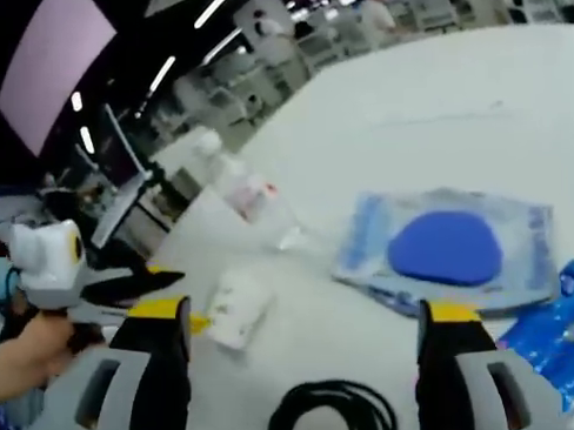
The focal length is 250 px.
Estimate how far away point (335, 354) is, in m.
0.188
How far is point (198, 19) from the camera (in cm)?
378.3
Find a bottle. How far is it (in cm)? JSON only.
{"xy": [253, 197], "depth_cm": 27.9}
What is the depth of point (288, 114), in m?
0.782
